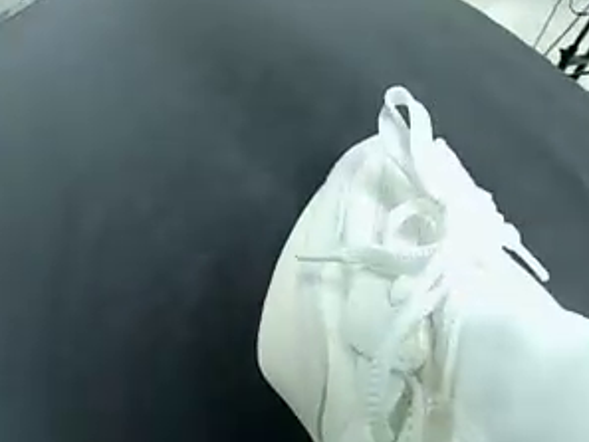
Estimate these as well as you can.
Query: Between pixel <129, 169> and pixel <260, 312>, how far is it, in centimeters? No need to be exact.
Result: approximately 16 centimeters
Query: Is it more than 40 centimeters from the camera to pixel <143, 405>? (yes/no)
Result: no
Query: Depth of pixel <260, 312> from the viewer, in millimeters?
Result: approximately 233 millimeters
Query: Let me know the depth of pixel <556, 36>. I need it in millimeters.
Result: approximately 2013 millimeters
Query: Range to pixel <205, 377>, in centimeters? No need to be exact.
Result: approximately 21 centimeters
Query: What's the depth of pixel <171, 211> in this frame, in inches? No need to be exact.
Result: approximately 11 inches
